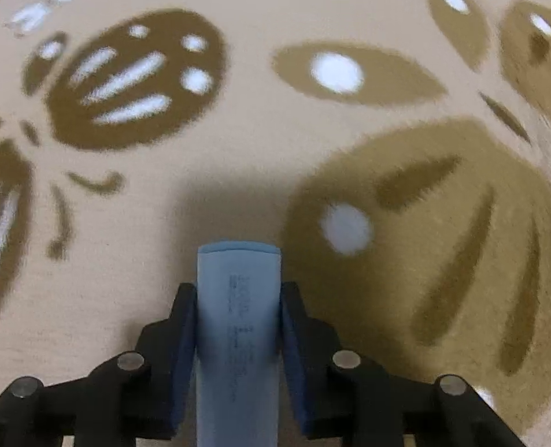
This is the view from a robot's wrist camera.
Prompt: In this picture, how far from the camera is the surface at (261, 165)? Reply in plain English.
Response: About 15.9 cm.

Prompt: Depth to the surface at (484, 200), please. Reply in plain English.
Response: I'd say 14.7 cm.

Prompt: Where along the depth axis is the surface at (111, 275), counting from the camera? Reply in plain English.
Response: Roughly 14.7 cm from the viewpoint.

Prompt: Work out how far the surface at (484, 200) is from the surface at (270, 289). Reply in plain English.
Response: approx 11.1 cm

